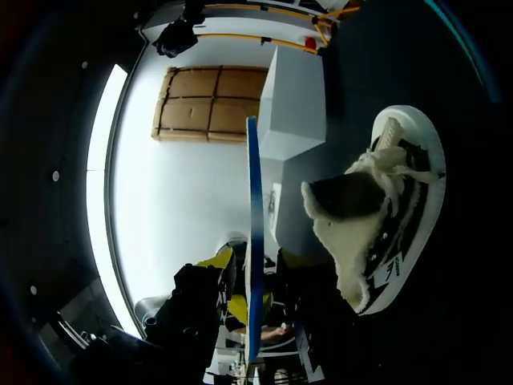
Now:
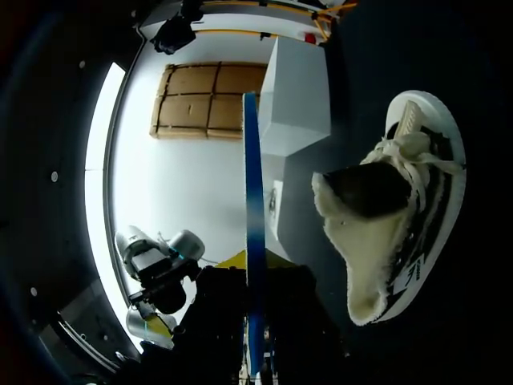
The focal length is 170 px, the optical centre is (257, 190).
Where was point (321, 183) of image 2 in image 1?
[307, 191]
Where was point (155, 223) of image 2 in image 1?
[157, 224]
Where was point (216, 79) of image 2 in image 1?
[217, 82]
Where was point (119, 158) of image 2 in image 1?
[121, 159]
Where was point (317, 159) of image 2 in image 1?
[313, 162]
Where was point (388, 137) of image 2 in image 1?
[372, 149]
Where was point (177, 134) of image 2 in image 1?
[179, 136]
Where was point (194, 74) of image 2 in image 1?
[195, 78]
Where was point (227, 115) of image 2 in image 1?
[228, 119]
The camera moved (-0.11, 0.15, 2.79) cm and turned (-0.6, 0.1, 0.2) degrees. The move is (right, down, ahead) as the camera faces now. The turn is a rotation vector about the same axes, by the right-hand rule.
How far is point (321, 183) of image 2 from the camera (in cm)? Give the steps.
Match in image 1: (307, 191)
Lens distortion: small
With the camera's turn undone = (307, 191) rotated by (0.6, -0.1, -0.2) degrees = (307, 189)
Disparity in x = 307 - 321 = -14 px
Pixels from centre = 307 - 257 = 50 px
Depth = (focal length * move right - pixels from centre * move ahead) / disparity = (170 * (-0.11) - 50 * 2.79) / (-14) = (-18.7 - 139.5) / (-14) = -158.2 / (-14) = 11.3 cm
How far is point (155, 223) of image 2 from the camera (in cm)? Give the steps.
Match in image 1: (157, 224)
Lens distortion: too large to triangulate
Depth by eye ≈ 146.5 cm
